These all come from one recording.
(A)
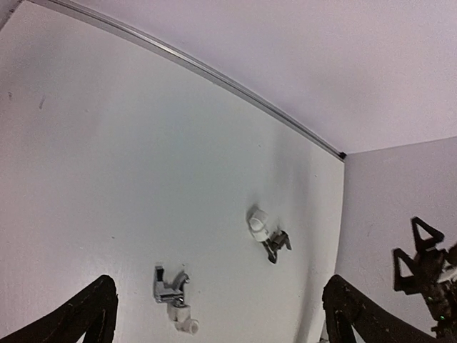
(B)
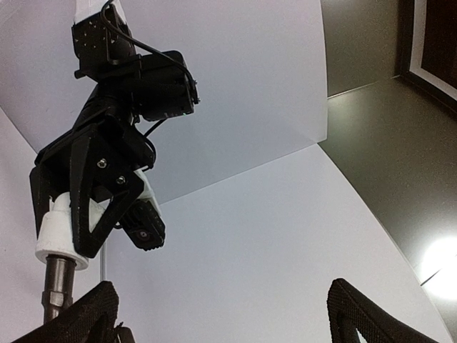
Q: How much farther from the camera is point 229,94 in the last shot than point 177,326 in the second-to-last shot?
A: 32.6 centimeters
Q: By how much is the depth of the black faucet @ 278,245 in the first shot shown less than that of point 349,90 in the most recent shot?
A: 64.3 centimeters
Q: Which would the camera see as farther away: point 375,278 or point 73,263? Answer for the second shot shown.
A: Point 375,278
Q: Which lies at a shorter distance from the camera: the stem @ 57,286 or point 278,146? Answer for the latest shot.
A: The stem @ 57,286
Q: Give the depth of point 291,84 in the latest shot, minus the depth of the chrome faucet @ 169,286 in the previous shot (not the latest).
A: 31.4 centimeters
